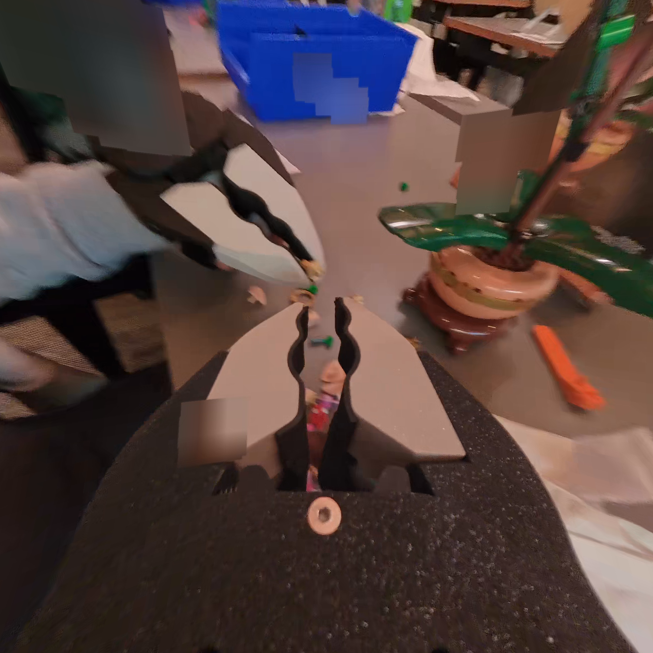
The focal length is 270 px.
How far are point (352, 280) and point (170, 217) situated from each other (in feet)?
0.52

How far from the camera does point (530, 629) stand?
0.124ft

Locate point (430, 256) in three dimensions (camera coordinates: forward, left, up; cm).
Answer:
(20.0, -7.6, 5.1)

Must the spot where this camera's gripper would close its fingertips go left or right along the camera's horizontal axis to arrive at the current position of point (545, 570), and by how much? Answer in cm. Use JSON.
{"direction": "right", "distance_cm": 3.8}

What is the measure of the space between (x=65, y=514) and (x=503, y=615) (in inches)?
11.61

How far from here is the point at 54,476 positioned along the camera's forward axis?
21.8cm

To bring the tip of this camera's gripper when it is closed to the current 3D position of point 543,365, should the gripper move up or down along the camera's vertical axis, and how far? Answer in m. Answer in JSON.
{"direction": "down", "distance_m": 0.042}

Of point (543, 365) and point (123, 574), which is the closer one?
point (123, 574)

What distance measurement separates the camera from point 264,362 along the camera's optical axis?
89 millimetres

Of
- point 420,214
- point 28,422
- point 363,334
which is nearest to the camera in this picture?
point 363,334

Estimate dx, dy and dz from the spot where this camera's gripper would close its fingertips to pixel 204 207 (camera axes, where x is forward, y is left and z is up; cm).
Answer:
(1.1, 6.7, 5.6)

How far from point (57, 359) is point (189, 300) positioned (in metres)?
1.04

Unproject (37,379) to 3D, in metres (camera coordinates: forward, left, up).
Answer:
(0.262, 0.276, -0.051)

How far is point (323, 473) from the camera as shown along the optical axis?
16.2cm

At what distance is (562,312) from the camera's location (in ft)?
0.84

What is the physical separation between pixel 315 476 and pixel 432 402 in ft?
0.38

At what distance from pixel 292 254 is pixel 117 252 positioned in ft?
0.58

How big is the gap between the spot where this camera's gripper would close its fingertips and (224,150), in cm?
11.9

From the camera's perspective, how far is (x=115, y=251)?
22.9 centimetres

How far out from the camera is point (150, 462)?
0.06 m

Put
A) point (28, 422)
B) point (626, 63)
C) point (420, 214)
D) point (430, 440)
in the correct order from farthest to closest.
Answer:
1. point (28, 422)
2. point (626, 63)
3. point (420, 214)
4. point (430, 440)

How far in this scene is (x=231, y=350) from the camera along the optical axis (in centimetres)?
9.4

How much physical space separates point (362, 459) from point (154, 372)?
35.3cm

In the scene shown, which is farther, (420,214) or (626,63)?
(626,63)

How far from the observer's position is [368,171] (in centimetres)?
38.7

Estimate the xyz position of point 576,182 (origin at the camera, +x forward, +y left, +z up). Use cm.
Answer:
(22.8, -20.8, 12.0)
